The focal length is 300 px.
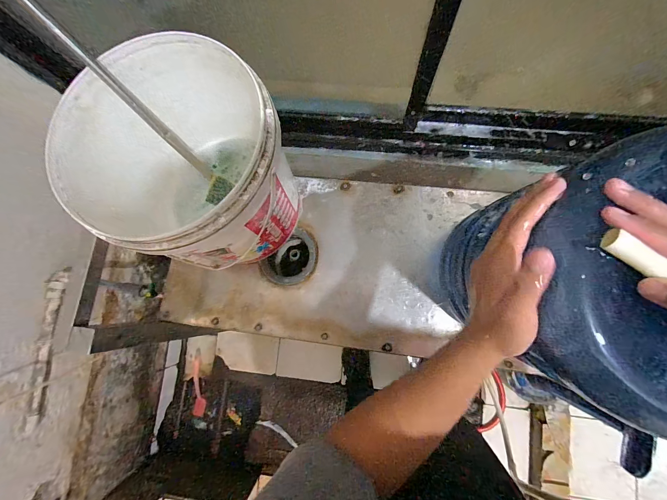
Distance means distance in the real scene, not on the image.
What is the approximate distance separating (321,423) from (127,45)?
4.375 feet

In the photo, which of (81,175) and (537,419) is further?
(537,419)

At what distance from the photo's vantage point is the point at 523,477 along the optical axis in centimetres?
111.3

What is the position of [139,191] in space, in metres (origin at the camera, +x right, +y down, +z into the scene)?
(-0.365, -0.111, 0.558)

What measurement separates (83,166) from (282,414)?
1187 millimetres

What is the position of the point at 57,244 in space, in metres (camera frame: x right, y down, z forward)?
(-0.826, -0.015, 0.888)

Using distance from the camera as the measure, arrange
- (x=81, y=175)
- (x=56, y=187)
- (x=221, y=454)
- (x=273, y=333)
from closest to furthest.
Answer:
1. (x=56, y=187)
2. (x=81, y=175)
3. (x=273, y=333)
4. (x=221, y=454)

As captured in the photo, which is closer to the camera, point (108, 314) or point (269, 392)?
point (108, 314)

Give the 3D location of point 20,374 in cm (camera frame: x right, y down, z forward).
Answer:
(-75.9, 30.3, 71.9)

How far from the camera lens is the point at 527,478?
110.5cm

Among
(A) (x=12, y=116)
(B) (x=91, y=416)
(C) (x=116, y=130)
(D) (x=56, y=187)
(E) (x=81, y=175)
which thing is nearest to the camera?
(D) (x=56, y=187)

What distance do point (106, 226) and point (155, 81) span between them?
25.5 centimetres

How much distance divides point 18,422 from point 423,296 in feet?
3.316

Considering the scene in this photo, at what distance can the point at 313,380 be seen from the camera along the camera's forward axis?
1.304m

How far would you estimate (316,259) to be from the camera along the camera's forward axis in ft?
2.164

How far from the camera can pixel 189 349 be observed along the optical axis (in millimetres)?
1371

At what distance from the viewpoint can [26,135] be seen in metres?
0.729

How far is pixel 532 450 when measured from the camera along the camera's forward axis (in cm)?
113.3

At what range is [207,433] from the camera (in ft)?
4.679

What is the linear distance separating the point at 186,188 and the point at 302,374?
96.4cm

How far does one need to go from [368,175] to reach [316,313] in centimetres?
39.2

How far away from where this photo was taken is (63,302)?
82.9 cm
